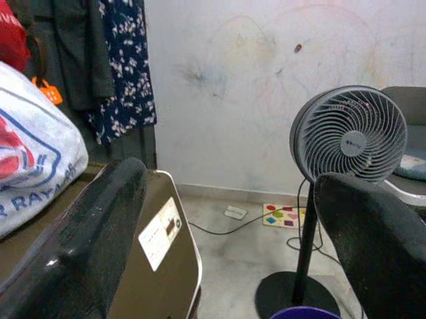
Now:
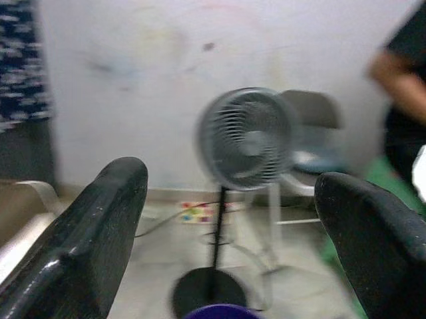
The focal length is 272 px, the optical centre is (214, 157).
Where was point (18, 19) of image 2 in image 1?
[132, 42]
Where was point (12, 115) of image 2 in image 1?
[126, 122]
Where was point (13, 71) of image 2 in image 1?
[128, 85]
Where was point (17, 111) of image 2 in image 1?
[129, 118]
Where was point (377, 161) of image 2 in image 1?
out of view
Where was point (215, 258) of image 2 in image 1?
[301, 263]
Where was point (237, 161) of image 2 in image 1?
[332, 162]
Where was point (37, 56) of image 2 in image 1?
[145, 71]
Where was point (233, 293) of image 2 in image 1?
[323, 302]
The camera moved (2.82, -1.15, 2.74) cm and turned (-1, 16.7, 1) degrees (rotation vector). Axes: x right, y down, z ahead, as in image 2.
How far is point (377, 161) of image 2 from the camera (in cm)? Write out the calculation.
Match in image 1: out of view, so can't triangulate
Depth by eye ≈ 98.4 cm
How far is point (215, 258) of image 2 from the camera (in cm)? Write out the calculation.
Match in image 1: (301, 263)
Lens distortion: small
With the camera's turn undone = (301, 263) rotated by (1, -16.7, -1) degrees = (220, 252)
Shift in y = 252 − 258 = -6 px, too small to triangulate
Depth by eye ≈ 85.3 cm
